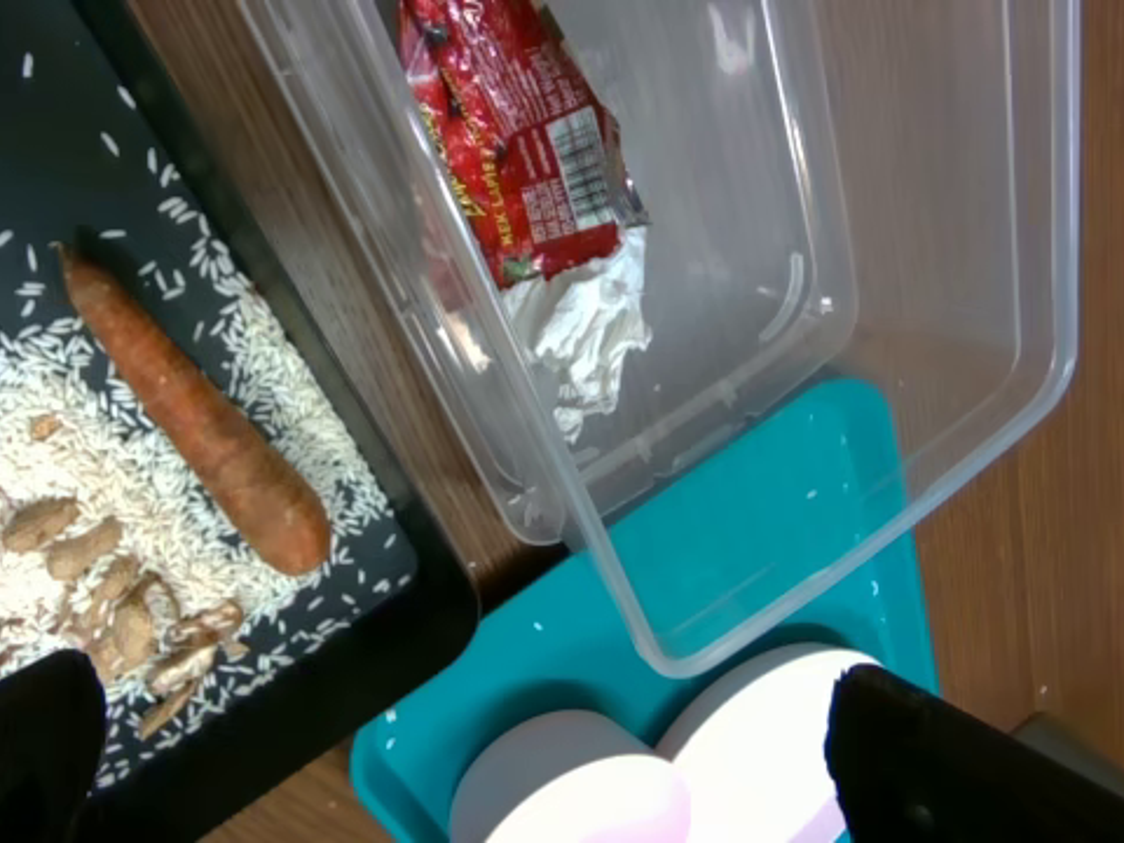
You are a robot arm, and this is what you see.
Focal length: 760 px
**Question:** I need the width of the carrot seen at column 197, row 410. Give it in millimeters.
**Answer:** My estimate is 22 mm.

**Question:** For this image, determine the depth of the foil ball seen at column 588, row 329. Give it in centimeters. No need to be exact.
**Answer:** It's about 25 cm away.

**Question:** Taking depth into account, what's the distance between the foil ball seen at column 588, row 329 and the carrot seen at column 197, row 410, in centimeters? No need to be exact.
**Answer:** About 13 cm, straight-line.

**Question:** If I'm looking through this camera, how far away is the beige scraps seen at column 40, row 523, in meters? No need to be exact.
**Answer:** The depth is 0.24 m.

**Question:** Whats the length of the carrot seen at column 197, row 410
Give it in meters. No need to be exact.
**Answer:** It measures roughly 0.12 m.

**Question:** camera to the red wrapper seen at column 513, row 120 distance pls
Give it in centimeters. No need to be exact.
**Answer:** That's 22 cm.

